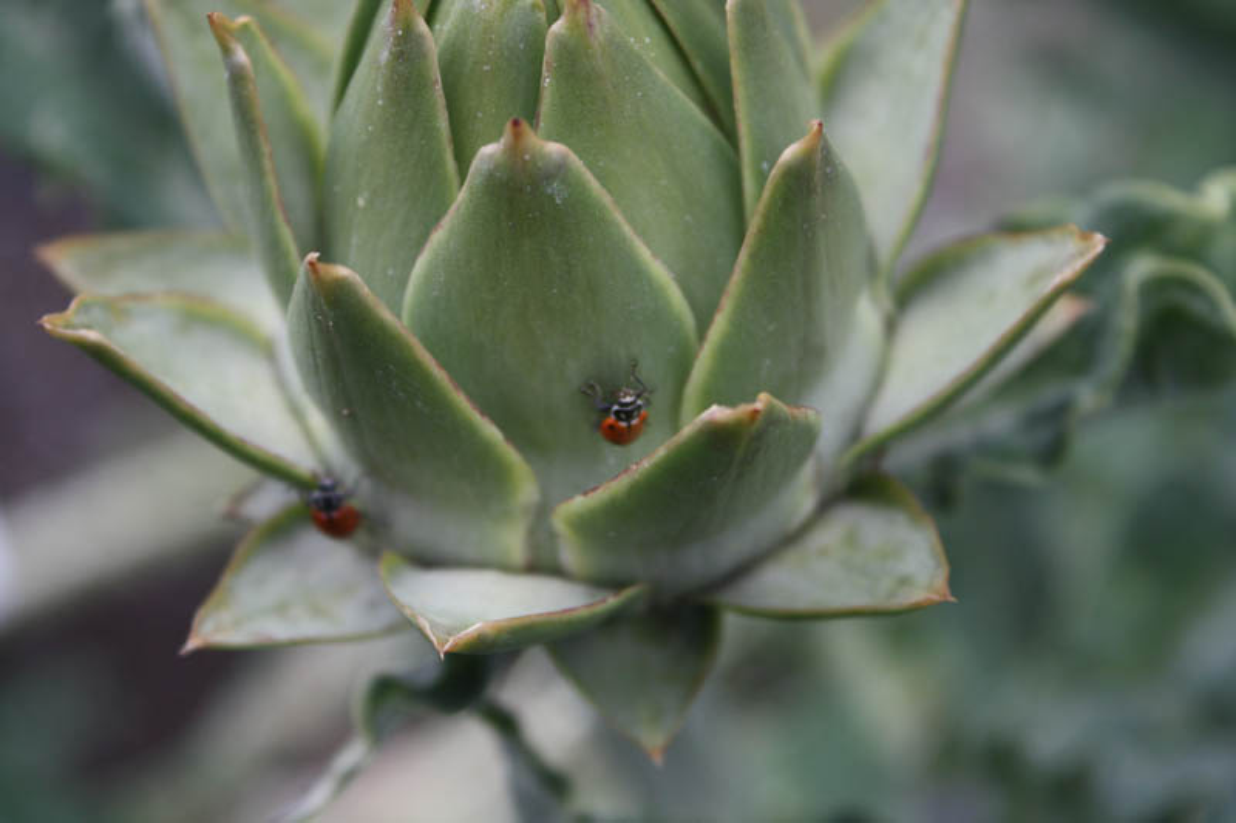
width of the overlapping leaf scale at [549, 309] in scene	22 mm
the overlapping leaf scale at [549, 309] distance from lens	181 mm
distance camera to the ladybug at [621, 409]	182 mm
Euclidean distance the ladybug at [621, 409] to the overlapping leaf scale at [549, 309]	11 mm
